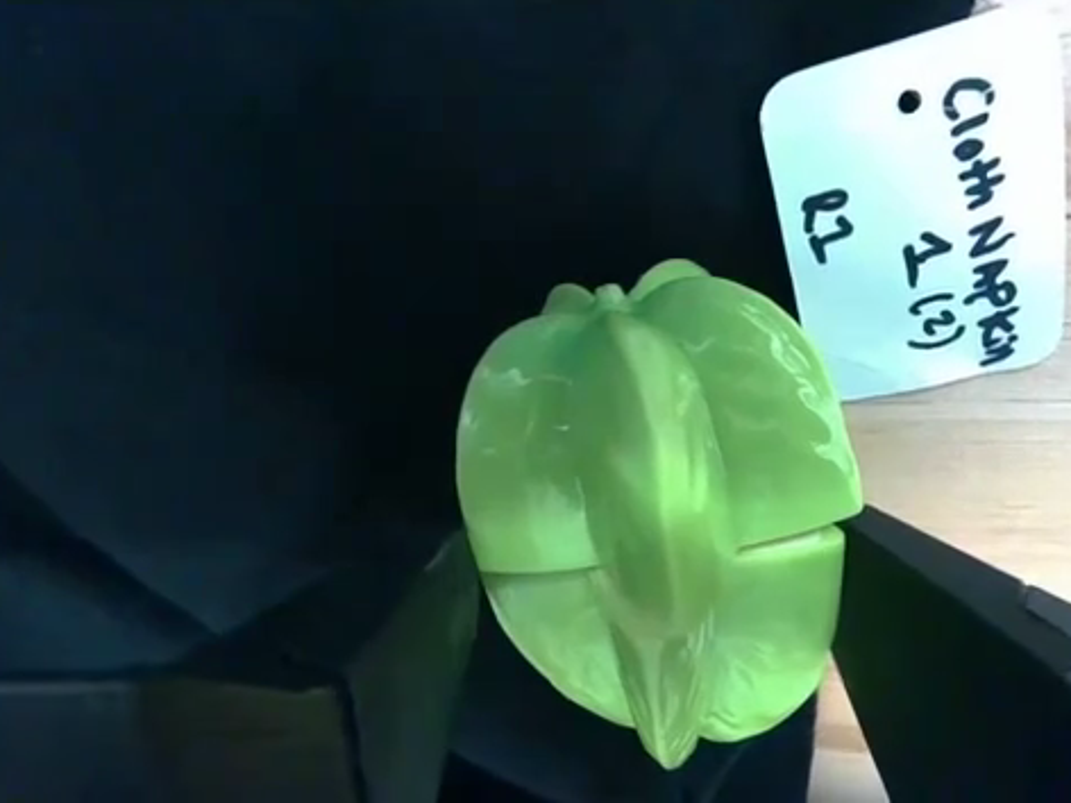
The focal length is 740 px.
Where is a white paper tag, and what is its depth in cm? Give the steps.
Position in the image: (917, 203)
Opposite edges: (781, 235), (1064, 179)
Apparent span = sqrt((1064 - 781)**2 + (235 - 179)**2) = 288 px
Physical span ~ 3.7 cm
Depth = focal length * physical span / apparent span = 740 * 3.7 / 288 = 9.5 cm
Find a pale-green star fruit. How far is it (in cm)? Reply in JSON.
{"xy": [656, 531], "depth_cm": 8.4}
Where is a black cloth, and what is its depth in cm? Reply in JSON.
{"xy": [205, 284], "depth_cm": 10.8}
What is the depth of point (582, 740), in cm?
13.5
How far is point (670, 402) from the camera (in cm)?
8.5
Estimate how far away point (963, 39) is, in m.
0.089
